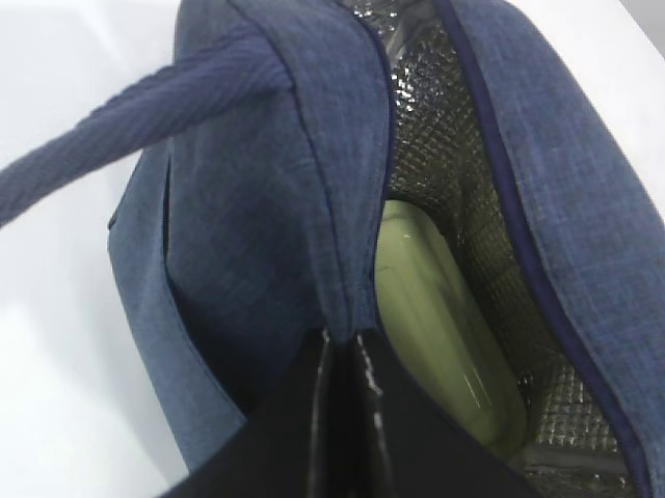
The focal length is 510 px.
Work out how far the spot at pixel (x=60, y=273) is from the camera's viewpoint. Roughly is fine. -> I'd estimate 244 mm.
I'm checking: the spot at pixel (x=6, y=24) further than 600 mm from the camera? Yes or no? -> no
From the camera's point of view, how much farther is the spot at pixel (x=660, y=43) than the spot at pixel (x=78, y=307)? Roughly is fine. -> I'd say 361 mm.
